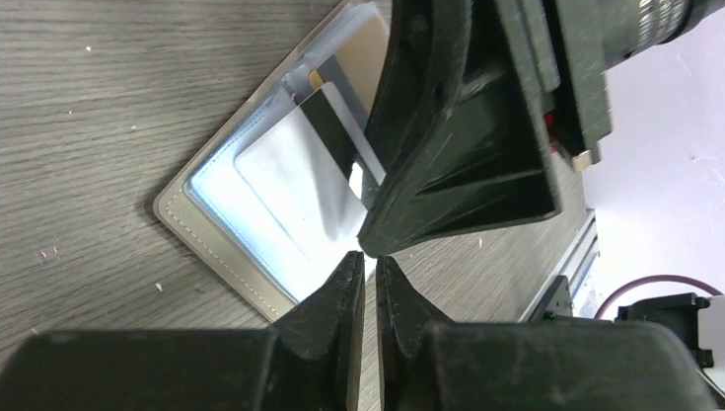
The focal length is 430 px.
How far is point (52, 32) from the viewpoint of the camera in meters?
0.127

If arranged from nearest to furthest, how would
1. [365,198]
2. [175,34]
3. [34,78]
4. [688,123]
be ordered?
[34,78] < [175,34] < [365,198] < [688,123]

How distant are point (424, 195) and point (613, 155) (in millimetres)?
558

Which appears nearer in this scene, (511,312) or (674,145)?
(511,312)

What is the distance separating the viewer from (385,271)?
4.75 inches

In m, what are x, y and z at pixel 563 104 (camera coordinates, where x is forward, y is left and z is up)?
(0.146, -0.070, 0.035)

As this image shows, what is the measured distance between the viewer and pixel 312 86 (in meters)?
0.187

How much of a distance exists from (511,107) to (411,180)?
41mm

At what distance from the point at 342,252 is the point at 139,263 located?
8.7 centimetres

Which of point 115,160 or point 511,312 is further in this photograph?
point 511,312

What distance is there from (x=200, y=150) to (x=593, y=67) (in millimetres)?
135

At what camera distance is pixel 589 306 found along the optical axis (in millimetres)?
573

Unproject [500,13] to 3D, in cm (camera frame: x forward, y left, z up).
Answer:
(10.5, -3.4, 4.8)

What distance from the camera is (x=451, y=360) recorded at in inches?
1.28

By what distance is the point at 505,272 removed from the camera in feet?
1.221

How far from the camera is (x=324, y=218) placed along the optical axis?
0.190 meters

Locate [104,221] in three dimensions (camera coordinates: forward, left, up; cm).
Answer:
(13.4, 8.0, -0.5)

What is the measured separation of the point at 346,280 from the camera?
11.4 centimetres

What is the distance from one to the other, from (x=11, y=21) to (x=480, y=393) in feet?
0.500

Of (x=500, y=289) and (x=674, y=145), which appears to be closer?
(x=500, y=289)

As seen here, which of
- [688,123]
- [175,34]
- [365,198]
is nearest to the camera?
[175,34]

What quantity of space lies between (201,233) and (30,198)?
5.0 cm

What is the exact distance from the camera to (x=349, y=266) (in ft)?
0.424
